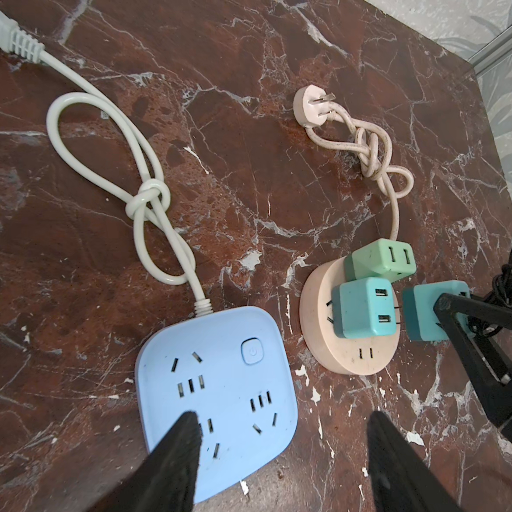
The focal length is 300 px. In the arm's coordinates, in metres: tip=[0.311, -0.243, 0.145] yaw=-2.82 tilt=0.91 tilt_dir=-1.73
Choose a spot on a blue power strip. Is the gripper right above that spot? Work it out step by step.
Blue power strip: at (218, 394)
Spot straight below the gripper: (194, 399)
Gap right in the image ≈ 0.014 m
Gap up in the image ≈ 0.002 m
Image right, in the arm's axes = (cos(yaw), sin(yaw)) = (cos(-2.82), sin(-2.82)) = (-0.949, -0.316)
Image up, in the arm's axes = (-sin(yaw), cos(yaw)) = (0.316, -0.949)
Move = gap right × image right + gap up × image up = 0.014 × (-0.949, -0.316) + 0.002 × (0.316, -0.949) = (-0.013, -0.006) m
New position = tip + move = (0.311, -0.243) + (-0.013, -0.006) = (0.298, -0.249) m
Distance to move = √((-0.013)² + (-0.006)²) = 0.014 m
Lined up (within 0.02 m)? 0.014 < 0.02, so yes
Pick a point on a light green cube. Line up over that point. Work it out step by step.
Light green cube: at (377, 263)
Spot straight below the gripper: (194, 399)
Gap right in the image ≈ 0.123 m
Gap up in the image ≈ 0.087 m
Image right, in the arm's axes = (cos(yaw), sin(yaw)) = (cos(-2.82), sin(-2.82)) = (-0.949, -0.316)
Image up, in the arm's axes = (-sin(yaw), cos(yaw)) = (0.316, -0.949)
Move = gap right × image right + gap up × image up = 0.123 × (-0.949, -0.316) + 0.087 × (0.316, -0.949) = (-0.089, -0.121) m
New position = tip + move = (0.311, -0.243) + (-0.089, -0.121) = (0.222, -0.364) m
Distance to move = √((-0.089)² + (-0.121)²) = 0.150 m
Lined up already (within 0.02 m)? 0.150 ≥ 0.02, so no
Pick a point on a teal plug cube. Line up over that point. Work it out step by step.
Teal plug cube: at (423, 316)
Spot straight below the gripper: (194, 399)
Gap right in the image ≈ 0.159 m
Gap up in the image ≈ 0.050 m
Image right, in the arm's axes = (cos(yaw), sin(yaw)) = (cos(-2.82), sin(-2.82)) = (-0.949, -0.316)
Image up, in the arm's axes = (-sin(yaw), cos(yaw)) = (0.316, -0.949)
Move = gap right × image right + gap up × image up = 0.159 × (-0.949, -0.316) + 0.050 × (0.316, -0.949) = (-0.135, -0.098) m
New position = tip + move = (0.311, -0.243) + (-0.135, -0.098) = (0.176, -0.341) m
Distance to move = √((-0.135)² + (-0.098)²) = 0.167 m
Lined up already (within 0.02 m)? 0.167 ≥ 0.02, so no
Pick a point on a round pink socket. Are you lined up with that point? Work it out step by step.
Round pink socket: at (349, 346)
Spot straight below the gripper: (194, 399)
Gap right in the image ≈ 0.127 m
Gap up in the image ≈ 0.030 m
Image right, in the arm's axes = (cos(yaw), sin(yaw)) = (cos(-2.82), sin(-2.82)) = (-0.949, -0.316)
Image up, in the arm's axes = (-sin(yaw), cos(yaw)) = (0.316, -0.949)
Move = gap right × image right + gap up × image up = 0.127 × (-0.949, -0.316) + 0.030 × (0.316, -0.949) = (-0.111, -0.069) m
New position = tip + move = (0.311, -0.243) + (-0.111, -0.069) = (0.200, -0.312) m
Distance to move = √((-0.111)² + (-0.069)²) = 0.131 m
Lined up (within 0.02 m)? 0.131 ≥ 0.02, so no
